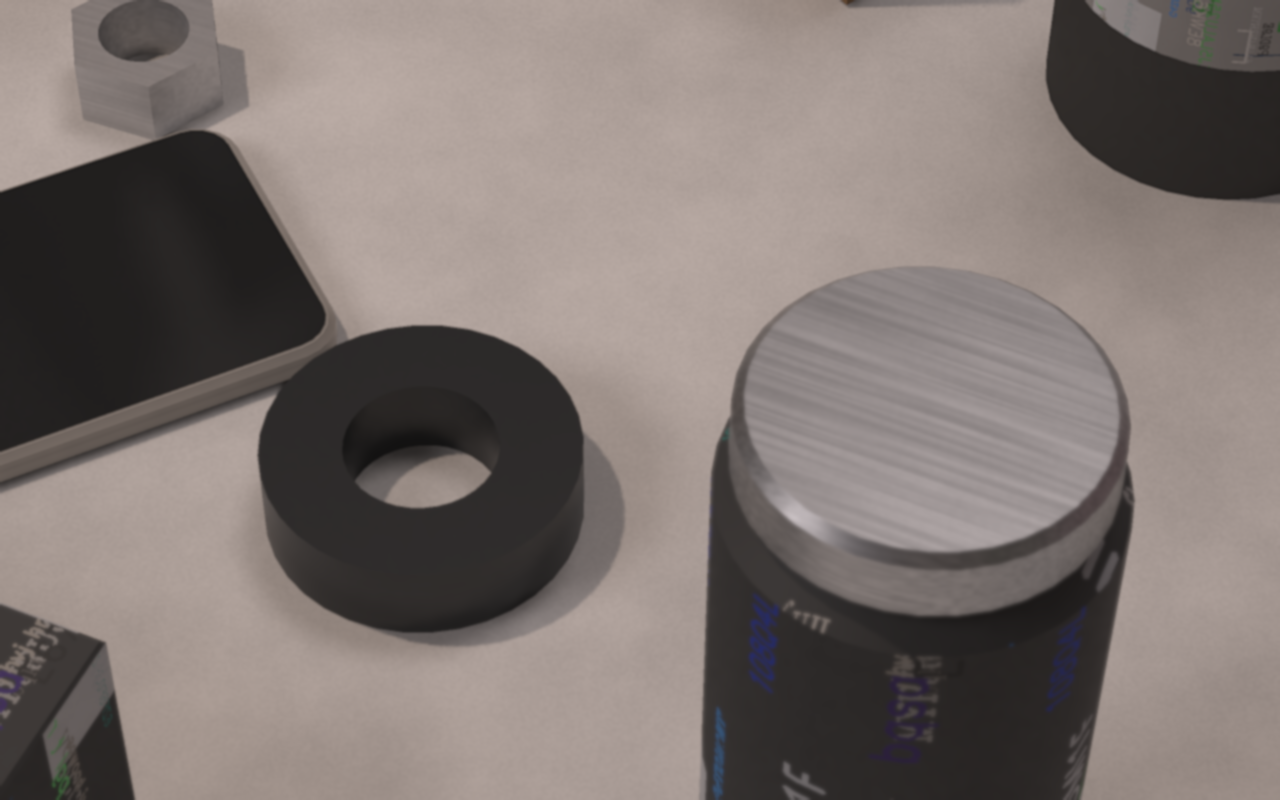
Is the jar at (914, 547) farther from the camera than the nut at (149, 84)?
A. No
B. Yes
A
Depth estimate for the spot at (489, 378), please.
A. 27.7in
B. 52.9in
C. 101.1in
A
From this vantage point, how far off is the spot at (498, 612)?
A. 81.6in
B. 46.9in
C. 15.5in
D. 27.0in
D
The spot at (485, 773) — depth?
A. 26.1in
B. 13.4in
A
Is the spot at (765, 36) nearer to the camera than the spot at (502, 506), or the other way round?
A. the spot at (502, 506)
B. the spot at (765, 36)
A
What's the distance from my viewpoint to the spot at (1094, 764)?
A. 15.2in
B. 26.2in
B
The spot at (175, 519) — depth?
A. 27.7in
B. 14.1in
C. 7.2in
A
